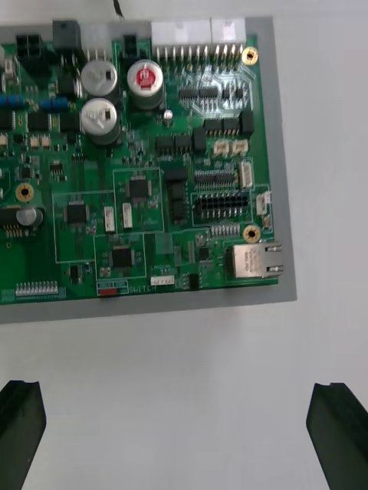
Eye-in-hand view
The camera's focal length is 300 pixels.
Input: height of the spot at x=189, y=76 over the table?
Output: 13.2 centimetres.
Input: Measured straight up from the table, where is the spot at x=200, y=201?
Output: 13.3 centimetres.
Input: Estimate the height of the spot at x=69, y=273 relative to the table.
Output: 12.8 centimetres.
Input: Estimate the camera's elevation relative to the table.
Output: 29.0 centimetres.
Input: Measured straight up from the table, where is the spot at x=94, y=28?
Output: 13.8 centimetres.
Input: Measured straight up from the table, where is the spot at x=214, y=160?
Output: 12.9 centimetres.
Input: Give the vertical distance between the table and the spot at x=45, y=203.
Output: 12.9 centimetres.
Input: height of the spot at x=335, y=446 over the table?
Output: 20.6 centimetres.
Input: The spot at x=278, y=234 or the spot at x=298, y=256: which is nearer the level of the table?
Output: The spot at x=298, y=256.
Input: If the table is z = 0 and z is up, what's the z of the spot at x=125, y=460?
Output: 0.0 centimetres.
